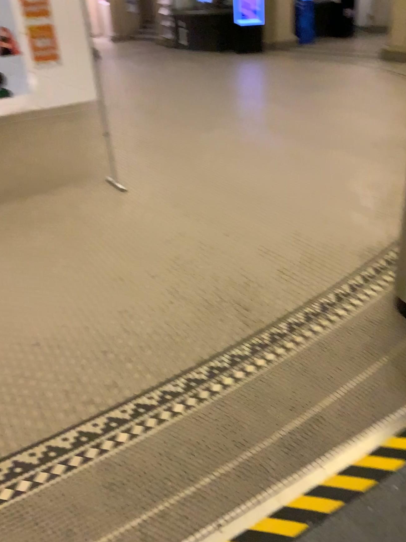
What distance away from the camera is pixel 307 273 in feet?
9.17

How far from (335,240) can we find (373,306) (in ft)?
2.40

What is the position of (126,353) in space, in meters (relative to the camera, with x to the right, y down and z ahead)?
(-0.35, 0.38, 2.29)

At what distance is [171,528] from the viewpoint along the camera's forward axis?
1.53m

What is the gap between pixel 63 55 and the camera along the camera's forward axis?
3.88m

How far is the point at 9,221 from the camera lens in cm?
378

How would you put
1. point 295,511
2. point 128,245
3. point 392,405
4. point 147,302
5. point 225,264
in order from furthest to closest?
point 128,245
point 225,264
point 147,302
point 392,405
point 295,511

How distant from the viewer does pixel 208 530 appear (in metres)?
1.51

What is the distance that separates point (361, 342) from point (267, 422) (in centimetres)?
64

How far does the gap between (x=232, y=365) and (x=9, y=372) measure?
100 cm

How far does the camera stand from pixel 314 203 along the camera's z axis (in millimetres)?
3650

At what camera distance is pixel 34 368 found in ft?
7.35

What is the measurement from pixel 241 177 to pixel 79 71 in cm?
157

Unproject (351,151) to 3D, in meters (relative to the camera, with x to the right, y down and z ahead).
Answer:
(1.37, -1.10, 4.62)

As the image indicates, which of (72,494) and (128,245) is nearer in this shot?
(72,494)

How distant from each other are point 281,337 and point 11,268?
1782mm

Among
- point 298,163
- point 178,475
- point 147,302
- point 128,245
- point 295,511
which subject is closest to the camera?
point 295,511

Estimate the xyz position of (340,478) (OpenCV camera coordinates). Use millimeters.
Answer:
(450, 680, 1636)

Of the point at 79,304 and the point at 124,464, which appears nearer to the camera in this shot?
the point at 124,464

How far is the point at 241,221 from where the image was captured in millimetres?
3455

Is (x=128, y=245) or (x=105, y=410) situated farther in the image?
(x=128, y=245)

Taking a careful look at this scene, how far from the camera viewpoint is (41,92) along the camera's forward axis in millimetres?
3870

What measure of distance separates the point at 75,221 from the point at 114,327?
57.2 inches
